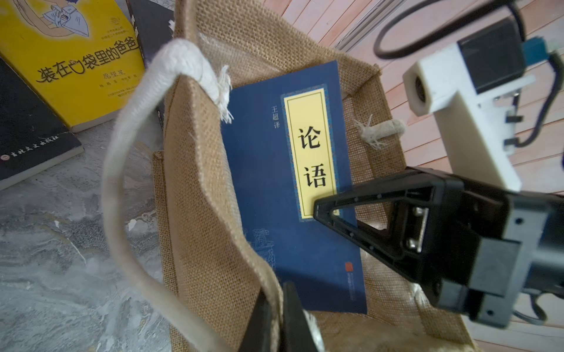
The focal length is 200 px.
The distance from the fingertips to the canvas bag at column 232, row 34 is 13.6 cm.
From the current fingertip position, the yellow cartoon book at column 69, row 45 is reached by moving 24.2 cm left, 11.6 cm up and 20.9 cm forward.
